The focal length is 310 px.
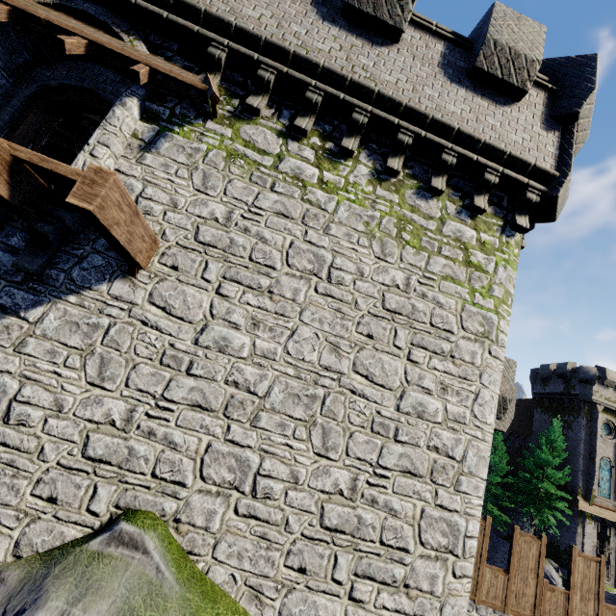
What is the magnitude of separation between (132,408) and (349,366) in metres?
3.39

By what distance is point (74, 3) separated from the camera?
5855mm

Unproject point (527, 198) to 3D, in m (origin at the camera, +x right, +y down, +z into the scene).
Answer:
(4.63, -2.30, 6.48)

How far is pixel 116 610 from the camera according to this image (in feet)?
10.9

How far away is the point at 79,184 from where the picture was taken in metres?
3.32

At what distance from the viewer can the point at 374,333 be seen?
17.9 feet

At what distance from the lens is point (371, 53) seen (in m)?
6.44

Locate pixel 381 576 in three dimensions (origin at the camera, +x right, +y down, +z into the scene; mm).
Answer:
(1090, 3967, 4559)

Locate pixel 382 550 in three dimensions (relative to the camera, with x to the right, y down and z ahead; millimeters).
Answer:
(1125, 3650, 4645)

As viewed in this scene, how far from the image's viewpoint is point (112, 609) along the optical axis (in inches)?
130

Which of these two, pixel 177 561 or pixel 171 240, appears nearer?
pixel 177 561

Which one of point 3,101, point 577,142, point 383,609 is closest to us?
point 383,609

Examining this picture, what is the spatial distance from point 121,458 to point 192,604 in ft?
6.56

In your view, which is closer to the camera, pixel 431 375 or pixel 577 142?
pixel 431 375

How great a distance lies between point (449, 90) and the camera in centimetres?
661

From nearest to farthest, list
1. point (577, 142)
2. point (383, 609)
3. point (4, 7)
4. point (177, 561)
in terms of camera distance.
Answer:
point (177, 561) < point (383, 609) < point (4, 7) < point (577, 142)

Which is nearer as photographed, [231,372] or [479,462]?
[231,372]

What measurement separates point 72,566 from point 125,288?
357cm

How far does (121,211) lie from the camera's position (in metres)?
3.79

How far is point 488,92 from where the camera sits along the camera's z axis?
22.4 feet

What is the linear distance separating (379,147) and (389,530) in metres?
7.03

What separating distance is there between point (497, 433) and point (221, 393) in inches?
1578

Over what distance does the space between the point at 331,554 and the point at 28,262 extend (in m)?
6.16
